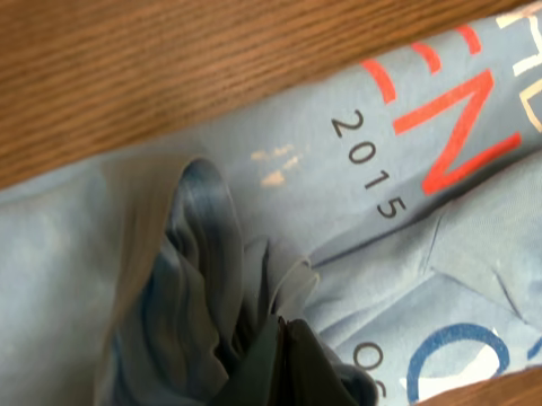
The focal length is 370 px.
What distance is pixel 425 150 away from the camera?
0.174 meters

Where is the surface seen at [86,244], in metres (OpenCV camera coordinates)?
(-0.076, 0.017, 0.155)

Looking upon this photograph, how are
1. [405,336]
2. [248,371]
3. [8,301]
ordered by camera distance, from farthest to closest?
[405,336]
[8,301]
[248,371]

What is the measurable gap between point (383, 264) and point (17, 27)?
0.588ft

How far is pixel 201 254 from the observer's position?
15.6 centimetres

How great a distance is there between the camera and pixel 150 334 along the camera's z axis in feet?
0.478

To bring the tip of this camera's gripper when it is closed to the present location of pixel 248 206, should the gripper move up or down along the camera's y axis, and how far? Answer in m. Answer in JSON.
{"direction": "up", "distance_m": 0.032}

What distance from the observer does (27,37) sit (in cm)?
15.1

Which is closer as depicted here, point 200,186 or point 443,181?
point 200,186

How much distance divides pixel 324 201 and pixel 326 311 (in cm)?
5.0

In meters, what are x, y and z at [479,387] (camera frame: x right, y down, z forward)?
(0.120, 0.106, 0.203)

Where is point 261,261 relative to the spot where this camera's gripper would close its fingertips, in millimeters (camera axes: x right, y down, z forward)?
(-8, -8, 68)

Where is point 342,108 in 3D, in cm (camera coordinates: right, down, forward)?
(3.2, -4.2, 16.1)

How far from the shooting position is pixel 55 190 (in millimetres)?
156

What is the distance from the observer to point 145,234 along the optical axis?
0.499 feet

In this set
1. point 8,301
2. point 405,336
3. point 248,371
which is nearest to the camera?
point 248,371

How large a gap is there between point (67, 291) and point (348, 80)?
14.9cm

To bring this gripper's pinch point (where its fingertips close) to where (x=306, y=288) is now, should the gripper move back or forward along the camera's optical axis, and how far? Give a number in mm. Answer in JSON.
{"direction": "forward", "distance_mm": 65}

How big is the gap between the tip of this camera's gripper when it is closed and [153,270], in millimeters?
72

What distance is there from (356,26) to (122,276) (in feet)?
0.504

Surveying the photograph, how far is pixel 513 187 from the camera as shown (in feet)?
0.500

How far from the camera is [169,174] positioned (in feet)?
0.504

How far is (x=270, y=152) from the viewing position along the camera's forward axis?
162mm

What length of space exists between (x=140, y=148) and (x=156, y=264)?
5.1cm

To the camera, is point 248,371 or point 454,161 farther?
point 454,161

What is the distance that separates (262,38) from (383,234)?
0.108 metres
